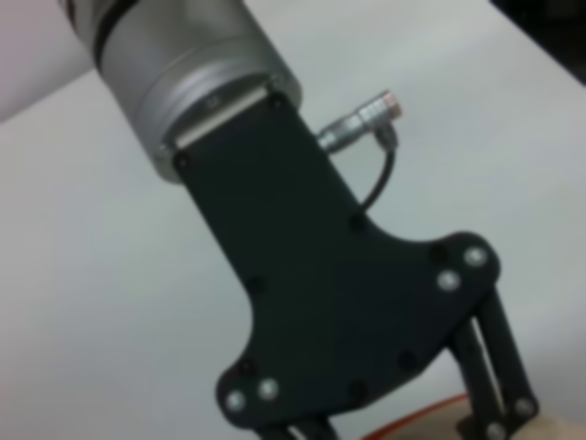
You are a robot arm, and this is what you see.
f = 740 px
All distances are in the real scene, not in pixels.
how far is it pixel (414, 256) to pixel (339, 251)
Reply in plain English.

The estimated distance from pixel (339, 251) to pixel (414, 256) is 2.1 centimetres.

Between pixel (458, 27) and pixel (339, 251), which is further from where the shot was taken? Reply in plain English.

Comparing pixel (339, 251) with pixel (458, 27), the object at greater depth is pixel (458, 27).

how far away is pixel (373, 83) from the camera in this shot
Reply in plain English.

In camera coordinates, pixel (373, 83) has a depth of 60.5 centimetres.

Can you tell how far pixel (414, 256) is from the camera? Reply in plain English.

The depth of pixel (414, 256) is 20.7 centimetres.

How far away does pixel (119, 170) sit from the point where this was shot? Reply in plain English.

The photo places pixel (119, 170) at a depth of 66.0 centimetres.

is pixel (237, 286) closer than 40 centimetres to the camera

no

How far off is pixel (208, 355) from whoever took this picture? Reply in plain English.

Along the camera's viewing axis, pixel (208, 355) is 50.4 centimetres out.

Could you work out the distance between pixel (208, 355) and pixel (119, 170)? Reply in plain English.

Pixel (208, 355) and pixel (119, 170) are 23.1 centimetres apart.

